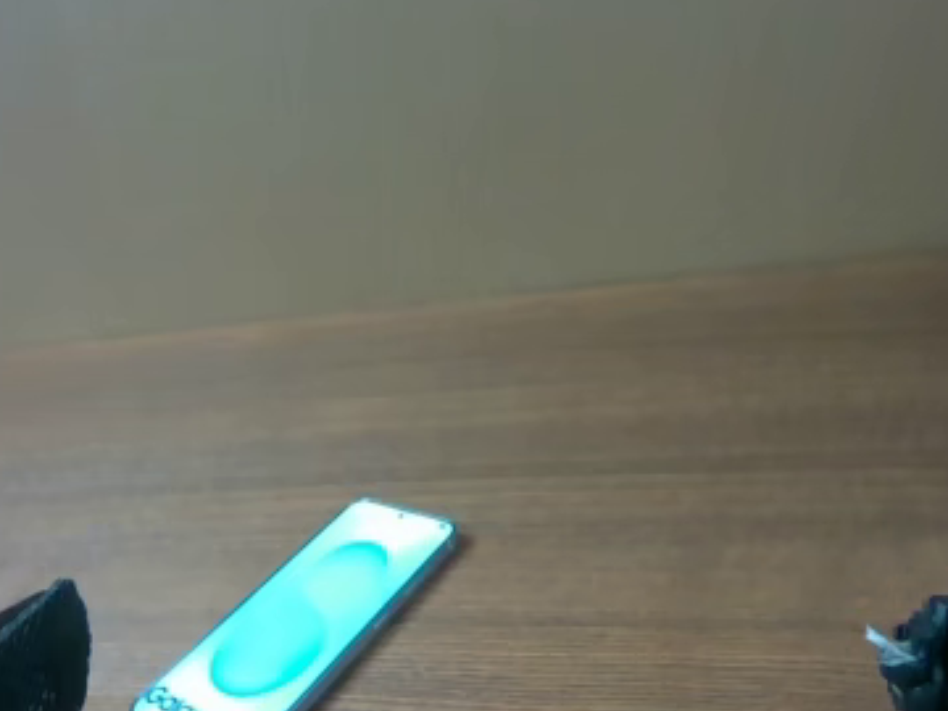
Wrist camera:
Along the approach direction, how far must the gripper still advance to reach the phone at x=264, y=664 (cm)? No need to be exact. 18
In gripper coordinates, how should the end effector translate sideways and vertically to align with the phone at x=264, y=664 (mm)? 96 left and 197 down
